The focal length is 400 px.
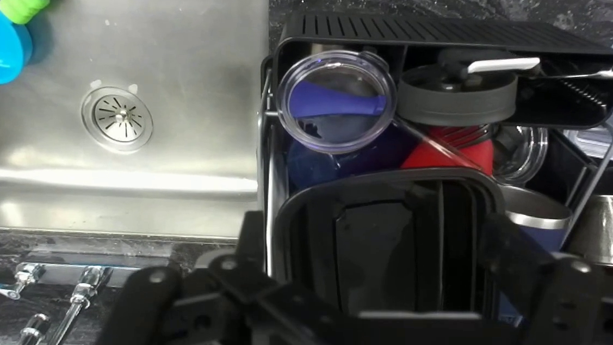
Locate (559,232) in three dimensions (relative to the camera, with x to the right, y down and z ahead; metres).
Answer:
(0.201, 0.048, 0.320)

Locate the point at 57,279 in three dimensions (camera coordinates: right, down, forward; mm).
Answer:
(-389, 168, 616)

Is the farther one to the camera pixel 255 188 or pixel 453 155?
pixel 255 188

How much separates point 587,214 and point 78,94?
2.494ft

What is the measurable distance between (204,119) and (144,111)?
0.097m

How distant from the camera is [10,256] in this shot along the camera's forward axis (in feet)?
2.023

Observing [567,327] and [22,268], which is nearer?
[567,327]

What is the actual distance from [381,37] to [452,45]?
5.1cm

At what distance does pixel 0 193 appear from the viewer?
26.59 inches

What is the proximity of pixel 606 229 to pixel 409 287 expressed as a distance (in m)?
0.332

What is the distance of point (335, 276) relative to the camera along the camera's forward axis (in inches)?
13.17

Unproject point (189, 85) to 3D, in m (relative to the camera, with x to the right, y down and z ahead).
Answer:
(-0.184, -0.136, 0.625)

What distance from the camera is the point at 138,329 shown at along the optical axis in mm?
87

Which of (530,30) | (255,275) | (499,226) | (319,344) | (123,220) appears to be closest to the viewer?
(319,344)

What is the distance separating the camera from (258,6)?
0.558 meters

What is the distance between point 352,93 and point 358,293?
170 millimetres

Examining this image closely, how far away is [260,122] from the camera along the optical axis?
0.338 metres

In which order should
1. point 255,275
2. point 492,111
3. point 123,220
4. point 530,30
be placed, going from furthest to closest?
point 123,220
point 530,30
point 492,111
point 255,275

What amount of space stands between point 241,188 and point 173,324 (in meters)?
0.595

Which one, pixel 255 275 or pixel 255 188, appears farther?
pixel 255 188

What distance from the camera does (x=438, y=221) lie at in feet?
1.016

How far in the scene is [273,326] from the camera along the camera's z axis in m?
0.089

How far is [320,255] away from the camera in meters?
0.322
